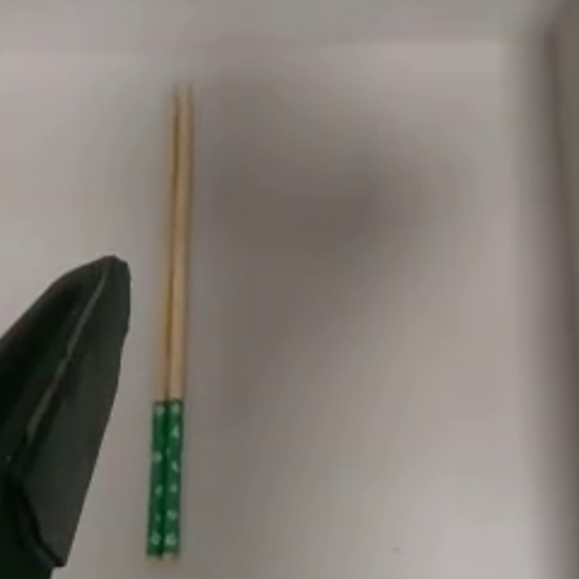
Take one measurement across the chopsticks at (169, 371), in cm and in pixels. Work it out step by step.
Physical span ≈ 23.3 cm
Opposite edges: (162, 556), (180, 90)
Span in the image = √((180 - 162)² + (556 - 90)²) = 466 px
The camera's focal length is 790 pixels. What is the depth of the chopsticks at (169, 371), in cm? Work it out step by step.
Depth = focal length × physical span / span in the image = 790 × 23.3 / 466 = 39.5 cm
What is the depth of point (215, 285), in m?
0.404
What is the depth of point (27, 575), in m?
0.097
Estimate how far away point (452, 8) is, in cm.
37.6
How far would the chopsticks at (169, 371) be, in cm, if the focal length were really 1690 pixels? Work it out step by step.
Depth = focal length × physical span / span in the image = 1690 × 23.3 / 466 = 84.5 cm
